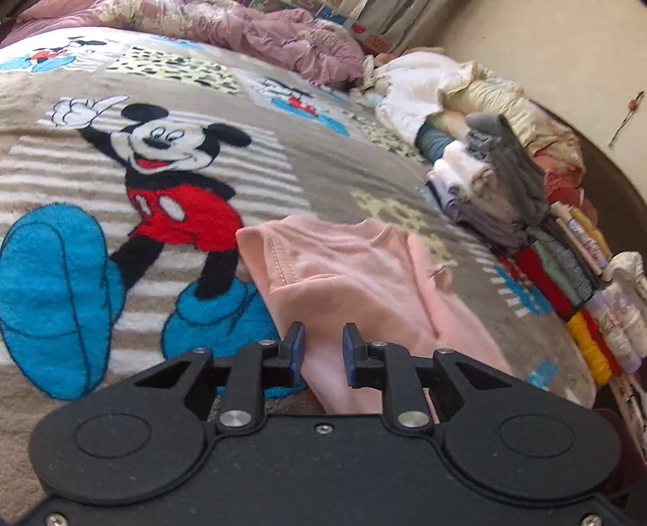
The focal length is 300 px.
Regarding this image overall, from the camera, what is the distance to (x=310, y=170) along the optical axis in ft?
1.160

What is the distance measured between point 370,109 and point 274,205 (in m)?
1.094

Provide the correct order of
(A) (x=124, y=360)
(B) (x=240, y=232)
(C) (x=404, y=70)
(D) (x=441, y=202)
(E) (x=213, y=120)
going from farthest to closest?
1. (C) (x=404, y=70)
2. (D) (x=441, y=202)
3. (E) (x=213, y=120)
4. (B) (x=240, y=232)
5. (A) (x=124, y=360)

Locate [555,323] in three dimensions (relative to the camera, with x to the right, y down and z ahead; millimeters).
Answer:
(468, 126, 470)

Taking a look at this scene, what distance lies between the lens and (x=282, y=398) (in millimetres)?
135

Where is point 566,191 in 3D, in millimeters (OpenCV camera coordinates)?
(750, -215, 696)

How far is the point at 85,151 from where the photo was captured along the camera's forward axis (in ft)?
0.594

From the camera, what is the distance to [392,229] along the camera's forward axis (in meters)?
0.307

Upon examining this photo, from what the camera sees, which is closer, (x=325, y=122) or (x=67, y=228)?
(x=67, y=228)

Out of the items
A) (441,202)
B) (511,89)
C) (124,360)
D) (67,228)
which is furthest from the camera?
(511,89)

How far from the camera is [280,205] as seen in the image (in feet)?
0.861

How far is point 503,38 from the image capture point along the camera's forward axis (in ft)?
3.812

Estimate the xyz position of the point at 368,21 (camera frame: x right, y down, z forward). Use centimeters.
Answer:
(25.1, -136.6, 130.9)

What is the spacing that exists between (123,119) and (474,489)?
1.220ft

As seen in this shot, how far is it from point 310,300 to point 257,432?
0.108 meters

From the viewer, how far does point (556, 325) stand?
0.462 m

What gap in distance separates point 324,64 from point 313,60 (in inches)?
1.89

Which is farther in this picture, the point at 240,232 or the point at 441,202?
the point at 441,202

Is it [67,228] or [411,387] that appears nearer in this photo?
[411,387]

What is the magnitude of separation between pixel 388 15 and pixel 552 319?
68.76 inches

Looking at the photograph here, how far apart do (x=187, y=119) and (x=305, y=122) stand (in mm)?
266

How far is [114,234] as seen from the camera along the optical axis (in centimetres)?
15.0

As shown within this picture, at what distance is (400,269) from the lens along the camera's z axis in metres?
0.268
